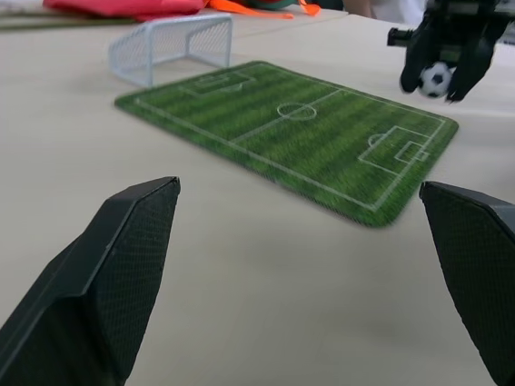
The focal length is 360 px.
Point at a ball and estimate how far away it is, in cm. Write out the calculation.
Pixel: (435, 76)
Opposite edges: (429, 97), (441, 62)
Size in pixels = √((441 − 429)² + (97 − 62)²) = 37 px
True size ≈ 2.5 cm
Depth = focal length × true size / size in pixels = 360 × 2.5 / 37 = 24.3 cm
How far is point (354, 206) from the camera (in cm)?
19.0
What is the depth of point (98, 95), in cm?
29.0
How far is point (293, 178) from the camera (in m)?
0.209
